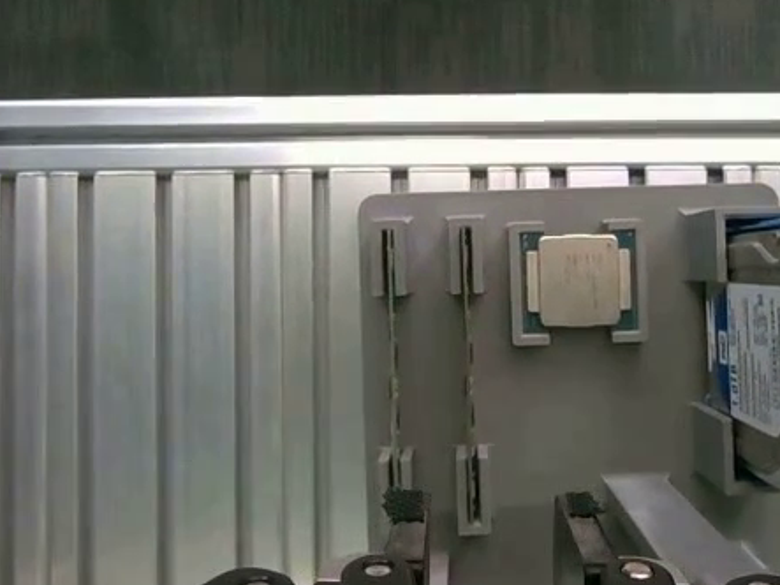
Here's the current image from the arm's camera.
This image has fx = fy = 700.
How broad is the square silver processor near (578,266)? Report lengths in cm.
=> About 3.8 centimeters
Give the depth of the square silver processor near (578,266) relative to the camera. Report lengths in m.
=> About 0.327 meters
